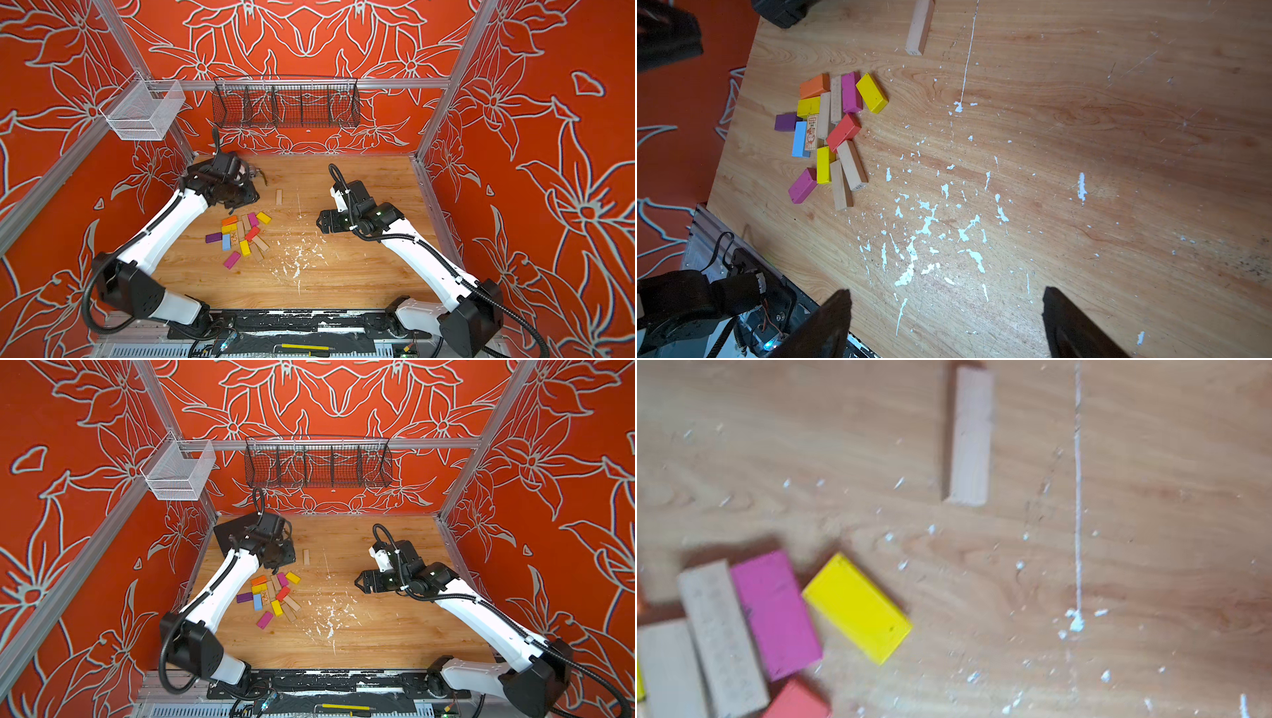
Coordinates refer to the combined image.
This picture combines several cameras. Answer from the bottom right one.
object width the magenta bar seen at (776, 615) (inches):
1.2
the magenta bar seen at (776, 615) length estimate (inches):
2.4
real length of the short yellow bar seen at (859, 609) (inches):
2.3
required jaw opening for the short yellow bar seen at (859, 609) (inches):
1.2
